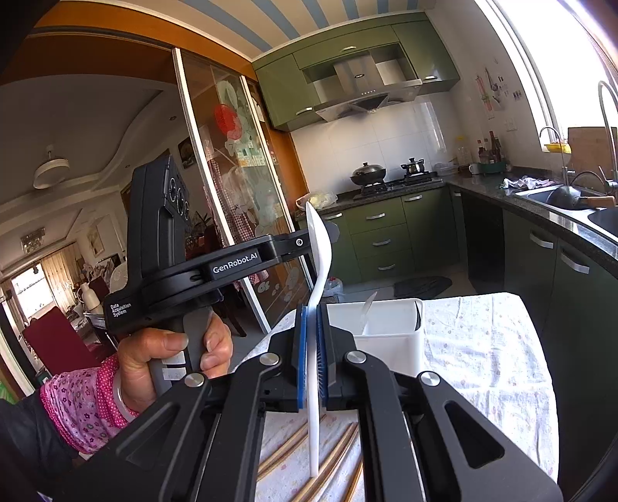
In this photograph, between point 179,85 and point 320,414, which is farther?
point 179,85

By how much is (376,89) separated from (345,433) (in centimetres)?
202.3

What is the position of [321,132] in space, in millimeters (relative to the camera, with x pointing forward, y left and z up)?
(2152, -140, 1225)

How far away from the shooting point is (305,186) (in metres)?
2.387

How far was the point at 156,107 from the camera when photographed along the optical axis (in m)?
1.832

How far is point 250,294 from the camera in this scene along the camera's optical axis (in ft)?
4.124

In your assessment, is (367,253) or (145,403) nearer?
(145,403)

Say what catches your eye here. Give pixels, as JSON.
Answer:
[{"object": "white plastic spoon", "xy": [318, 247]}, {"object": "thin wooden chopsticks", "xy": [332, 460]}]

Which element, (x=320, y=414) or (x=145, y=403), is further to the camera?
(x=320, y=414)

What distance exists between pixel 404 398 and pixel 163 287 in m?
0.116

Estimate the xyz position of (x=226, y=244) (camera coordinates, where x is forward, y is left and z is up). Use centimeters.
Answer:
(118.3, 41.8, 5.6)

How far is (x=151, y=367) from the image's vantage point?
0.124 m

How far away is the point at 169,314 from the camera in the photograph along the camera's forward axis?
0.118 m

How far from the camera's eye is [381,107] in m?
1.881

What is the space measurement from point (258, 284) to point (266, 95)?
5.532 feet

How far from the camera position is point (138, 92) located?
55.37 inches

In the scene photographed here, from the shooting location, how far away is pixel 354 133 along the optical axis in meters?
2.064

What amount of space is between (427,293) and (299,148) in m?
1.824
